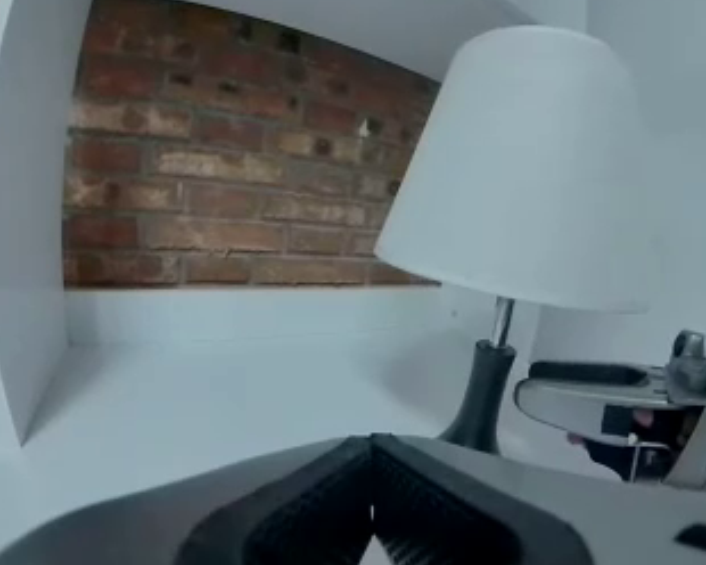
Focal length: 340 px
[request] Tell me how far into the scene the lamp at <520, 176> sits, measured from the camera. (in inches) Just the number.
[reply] 6.5
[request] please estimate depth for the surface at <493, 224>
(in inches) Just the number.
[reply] 6.7
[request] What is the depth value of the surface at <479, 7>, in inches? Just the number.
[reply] 12.9
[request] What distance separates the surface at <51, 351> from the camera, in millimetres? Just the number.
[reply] 330
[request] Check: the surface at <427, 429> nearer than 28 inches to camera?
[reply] Yep.
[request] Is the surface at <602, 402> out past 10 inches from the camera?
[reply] Nope.
